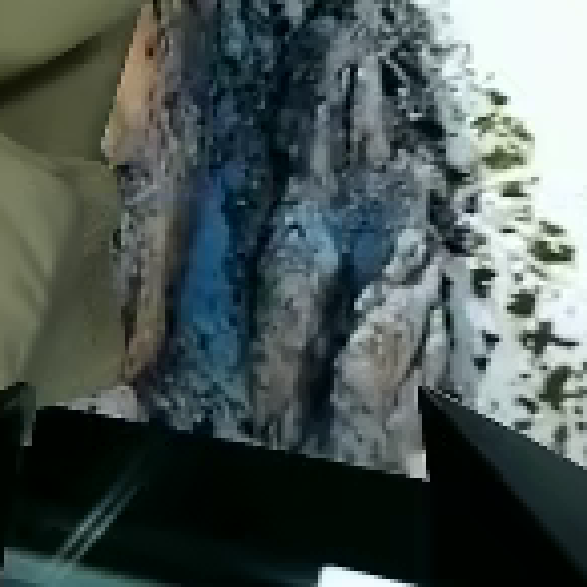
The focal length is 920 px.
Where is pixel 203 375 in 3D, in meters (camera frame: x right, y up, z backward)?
(-0.033, -0.030, -0.337)

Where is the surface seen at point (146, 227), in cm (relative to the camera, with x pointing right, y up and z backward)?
(-5.4, 2.4, -33.6)

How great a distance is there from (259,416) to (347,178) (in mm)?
91

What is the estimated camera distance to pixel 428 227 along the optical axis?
1.038 feet

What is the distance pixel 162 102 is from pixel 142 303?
0.07 m

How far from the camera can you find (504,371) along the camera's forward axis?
320 mm

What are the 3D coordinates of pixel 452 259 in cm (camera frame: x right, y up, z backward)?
(5.3, 1.2, -31.7)

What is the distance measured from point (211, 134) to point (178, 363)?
3.33 inches

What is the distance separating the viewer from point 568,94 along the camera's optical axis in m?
0.30

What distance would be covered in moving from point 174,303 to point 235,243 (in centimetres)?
3.3

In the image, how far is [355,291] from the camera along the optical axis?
32.2cm

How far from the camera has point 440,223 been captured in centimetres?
31.6

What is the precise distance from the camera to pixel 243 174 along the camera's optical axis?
325 millimetres

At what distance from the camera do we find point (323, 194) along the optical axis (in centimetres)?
32.1

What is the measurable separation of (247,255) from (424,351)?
70mm

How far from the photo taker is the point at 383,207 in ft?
1.04

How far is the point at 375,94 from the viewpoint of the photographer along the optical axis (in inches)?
12.36

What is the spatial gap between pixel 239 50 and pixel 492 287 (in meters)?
0.12
